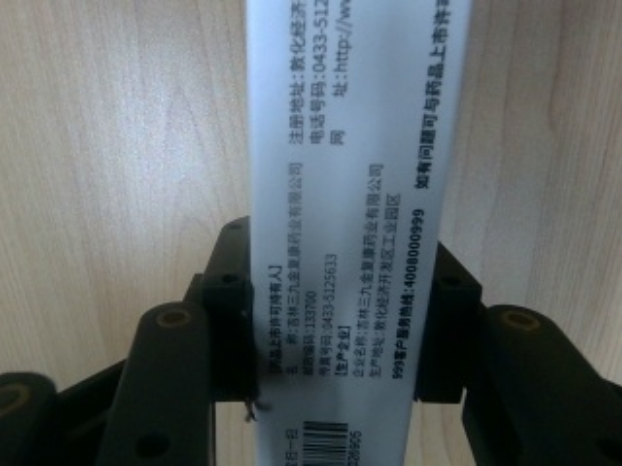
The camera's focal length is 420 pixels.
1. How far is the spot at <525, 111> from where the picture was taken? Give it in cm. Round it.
15cm
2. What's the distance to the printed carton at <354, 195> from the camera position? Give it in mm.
54mm
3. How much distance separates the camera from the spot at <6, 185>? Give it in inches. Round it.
6in
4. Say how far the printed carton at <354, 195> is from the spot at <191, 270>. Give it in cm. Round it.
13cm
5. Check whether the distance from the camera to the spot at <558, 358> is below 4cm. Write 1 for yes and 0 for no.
0
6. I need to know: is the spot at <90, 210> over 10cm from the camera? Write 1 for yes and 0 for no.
1
